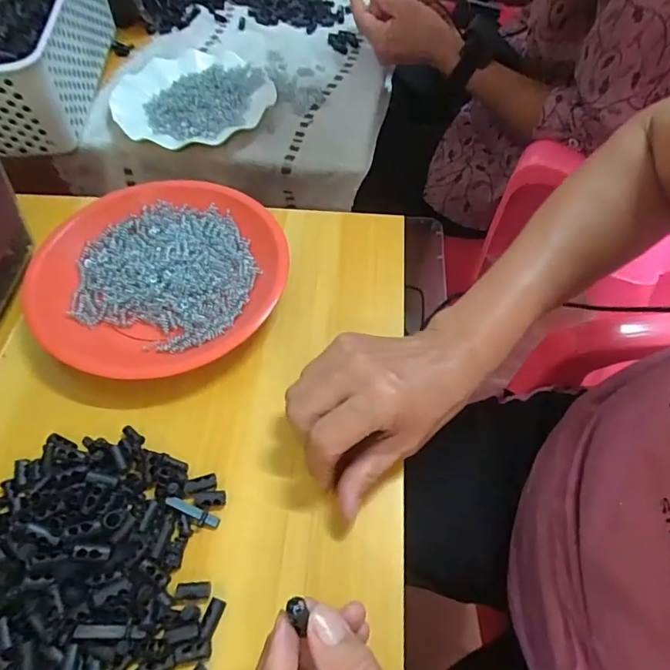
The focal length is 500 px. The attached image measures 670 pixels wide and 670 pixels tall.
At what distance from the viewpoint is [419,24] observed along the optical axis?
58.4cm

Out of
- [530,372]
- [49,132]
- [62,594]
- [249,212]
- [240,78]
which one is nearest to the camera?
[62,594]

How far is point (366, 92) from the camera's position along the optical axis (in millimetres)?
622

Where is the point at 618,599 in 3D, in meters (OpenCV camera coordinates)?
(0.149, 0.139, 0.261)

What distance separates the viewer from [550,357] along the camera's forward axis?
17.97 inches

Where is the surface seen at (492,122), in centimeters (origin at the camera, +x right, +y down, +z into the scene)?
(20.7, -27.9, 65.3)

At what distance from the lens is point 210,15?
2.397 ft

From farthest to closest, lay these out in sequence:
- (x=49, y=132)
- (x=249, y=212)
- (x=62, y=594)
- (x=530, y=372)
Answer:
(x=49, y=132), (x=530, y=372), (x=249, y=212), (x=62, y=594)

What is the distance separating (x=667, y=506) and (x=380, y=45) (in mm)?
586

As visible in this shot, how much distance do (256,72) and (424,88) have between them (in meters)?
0.30

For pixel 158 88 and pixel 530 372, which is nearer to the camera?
pixel 530 372

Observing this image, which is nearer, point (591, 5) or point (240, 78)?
point (591, 5)

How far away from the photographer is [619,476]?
0.872 feet

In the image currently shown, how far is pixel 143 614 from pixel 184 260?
0.25m

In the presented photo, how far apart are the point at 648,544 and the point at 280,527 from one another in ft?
0.64

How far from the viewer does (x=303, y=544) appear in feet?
0.98

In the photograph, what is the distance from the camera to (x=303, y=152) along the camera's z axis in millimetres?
557

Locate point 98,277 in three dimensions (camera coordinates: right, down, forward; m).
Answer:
(-0.190, -0.046, 0.399)

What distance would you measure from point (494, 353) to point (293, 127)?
0.39 meters

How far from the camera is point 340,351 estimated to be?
0.32 m

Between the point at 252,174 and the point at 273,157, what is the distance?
1.49 inches

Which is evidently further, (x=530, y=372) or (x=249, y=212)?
(x=530, y=372)

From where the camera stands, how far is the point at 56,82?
1.712 ft
